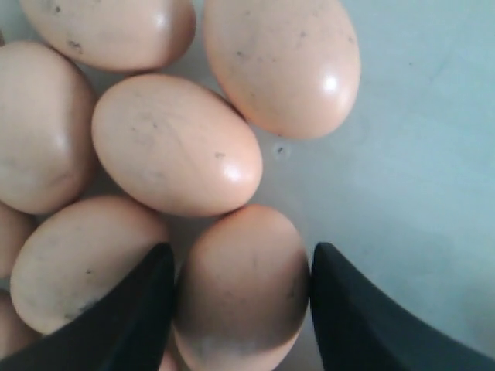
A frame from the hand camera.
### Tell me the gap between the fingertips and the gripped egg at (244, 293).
2.2cm

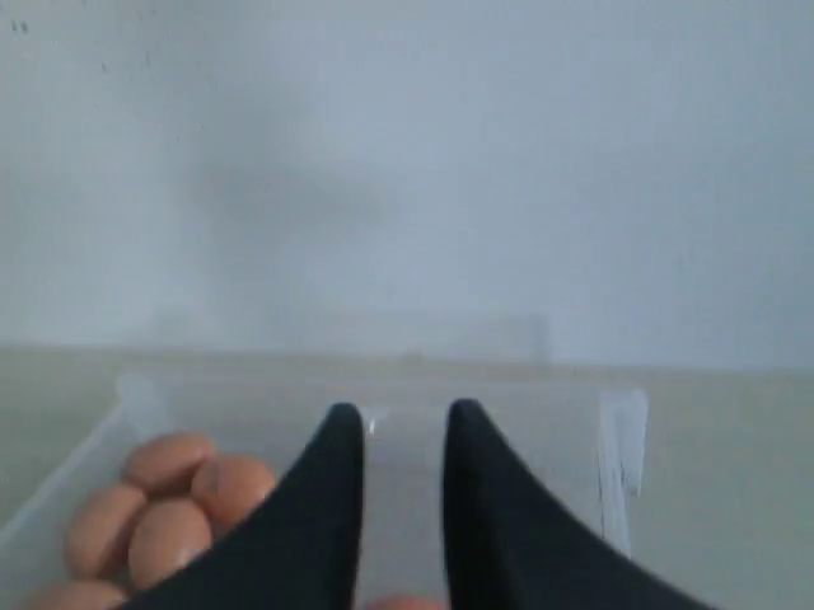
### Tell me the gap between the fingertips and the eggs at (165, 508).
28.2cm

